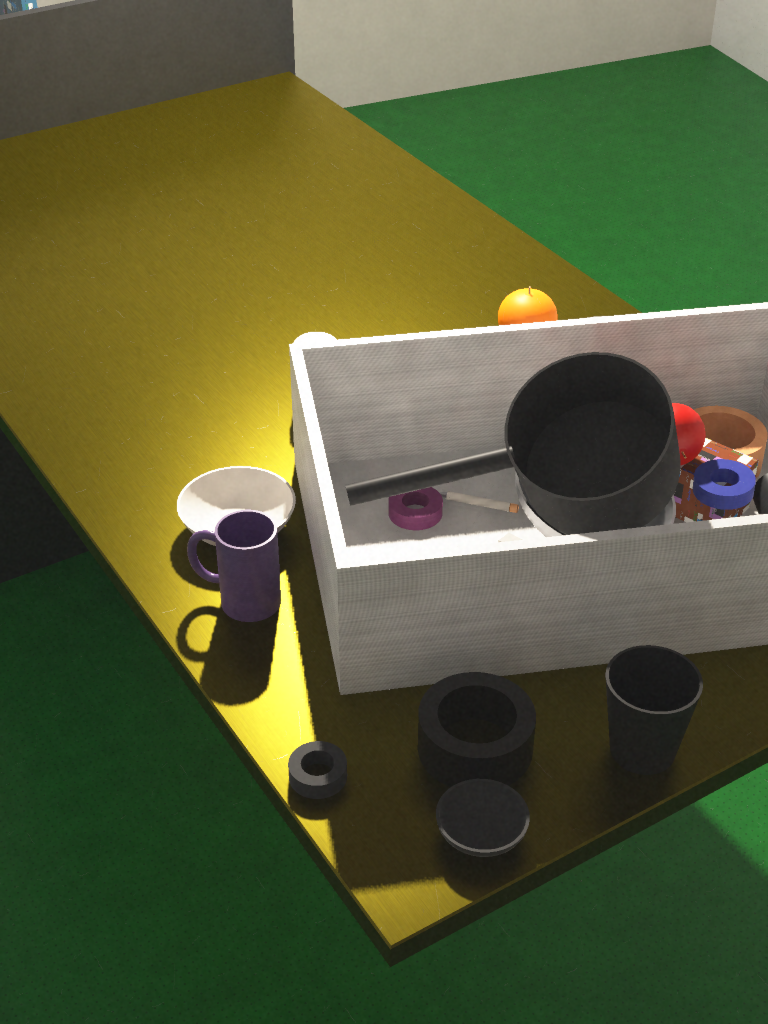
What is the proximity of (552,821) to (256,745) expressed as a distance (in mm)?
297

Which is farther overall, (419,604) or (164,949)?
(164,949)

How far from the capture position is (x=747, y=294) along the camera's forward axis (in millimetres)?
3957

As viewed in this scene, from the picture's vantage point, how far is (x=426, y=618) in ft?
4.75

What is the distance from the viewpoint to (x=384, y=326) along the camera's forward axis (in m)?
2.05

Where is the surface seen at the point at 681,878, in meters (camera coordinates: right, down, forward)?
(0.498, 0.613, 2.464)

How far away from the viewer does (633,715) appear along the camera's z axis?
135.4 centimetres

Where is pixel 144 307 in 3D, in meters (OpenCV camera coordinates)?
(-0.340, -0.290, 2.089)

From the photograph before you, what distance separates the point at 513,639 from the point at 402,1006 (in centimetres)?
101.8

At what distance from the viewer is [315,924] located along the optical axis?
94.17 inches

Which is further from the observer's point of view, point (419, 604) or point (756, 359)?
point (756, 359)

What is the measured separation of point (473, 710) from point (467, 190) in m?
3.20

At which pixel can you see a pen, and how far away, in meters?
(480, 501), 1.725 meters

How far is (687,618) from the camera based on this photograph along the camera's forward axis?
150.9 centimetres

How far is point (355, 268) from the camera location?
2176 mm

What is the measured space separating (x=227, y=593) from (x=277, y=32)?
4.878 ft

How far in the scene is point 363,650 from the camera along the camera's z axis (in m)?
1.46
